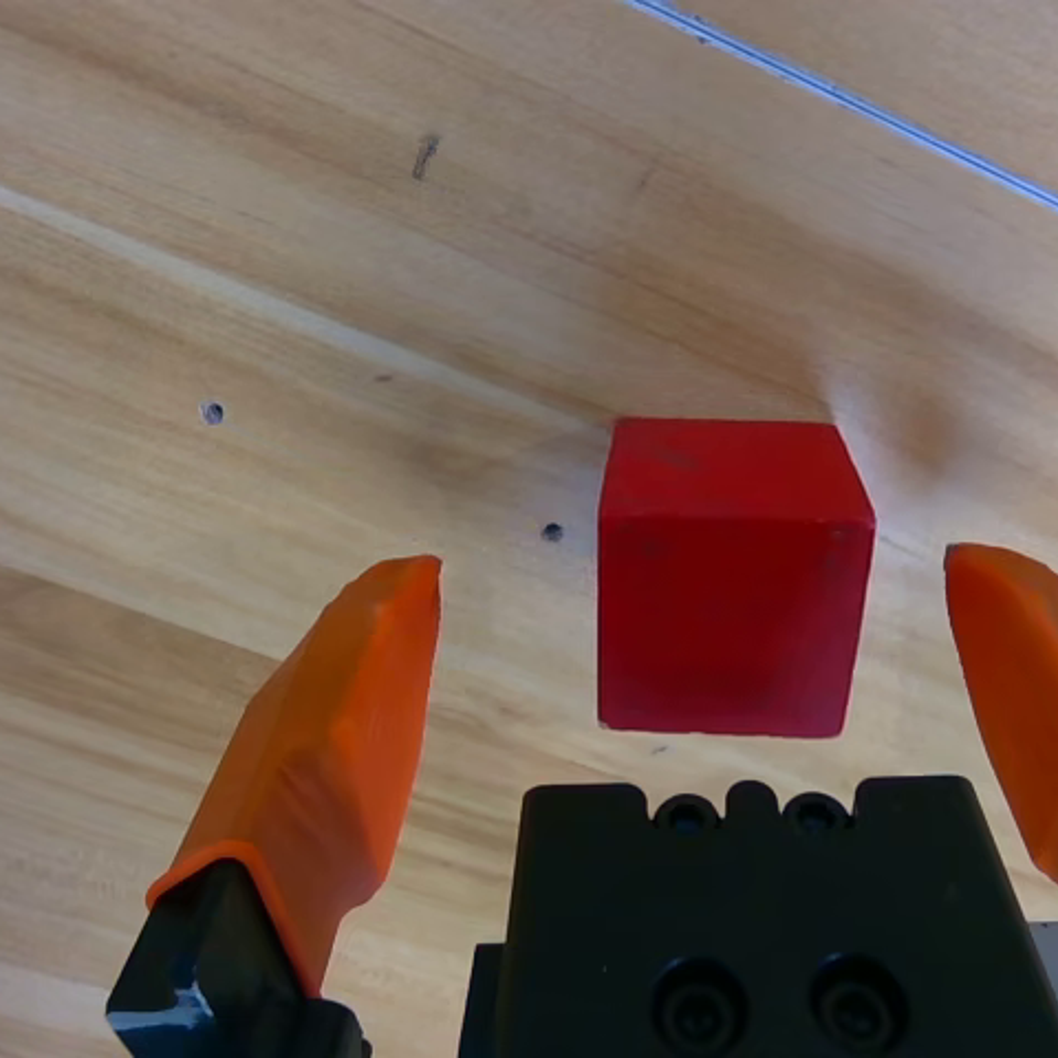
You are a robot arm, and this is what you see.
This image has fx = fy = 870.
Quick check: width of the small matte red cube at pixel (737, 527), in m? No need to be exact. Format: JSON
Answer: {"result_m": 0.04}
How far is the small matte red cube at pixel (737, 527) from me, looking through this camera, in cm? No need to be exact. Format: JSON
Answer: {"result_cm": 12}
